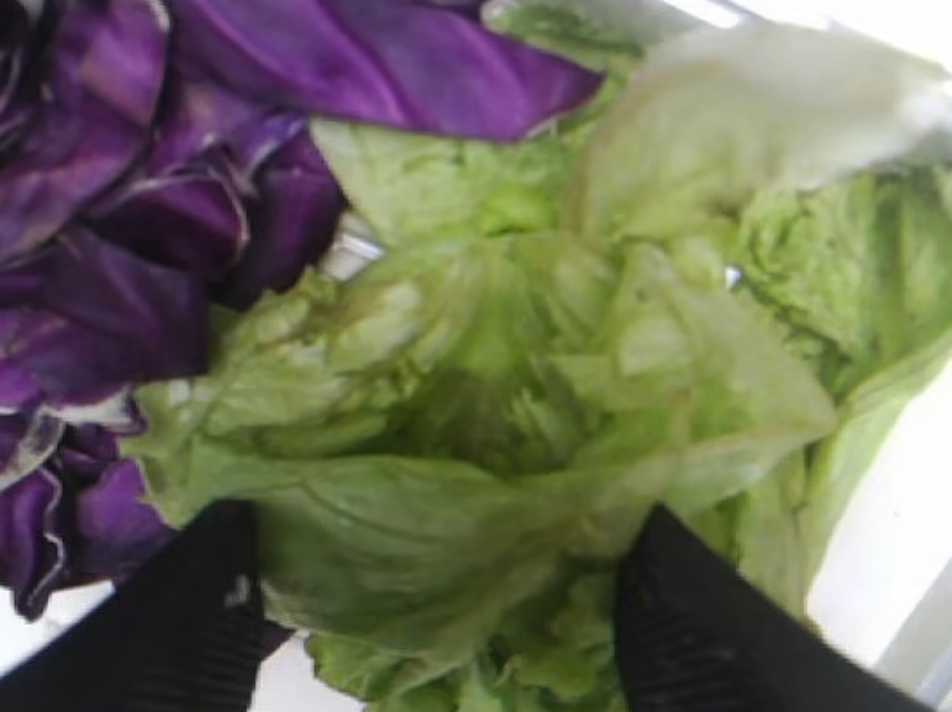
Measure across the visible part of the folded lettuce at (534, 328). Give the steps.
Physical size ≈ 8.5 cm
Edge pixels: (357, 213), (835, 523)
Apparent size = √((835 - 357)² + (523 - 213)²) = 570 px
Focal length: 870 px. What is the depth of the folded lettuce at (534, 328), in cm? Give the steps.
Depth = focal length × physical size / apparent size = 870 × 8.5 / 570 = 13.0 cm
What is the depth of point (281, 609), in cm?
10.3
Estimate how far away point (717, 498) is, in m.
0.118
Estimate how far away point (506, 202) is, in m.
0.124
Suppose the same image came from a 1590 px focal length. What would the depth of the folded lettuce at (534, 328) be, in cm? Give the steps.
Depth = focal length × physical size / apparent size = 1590 × 8.5 / 570 = 23.7 cm
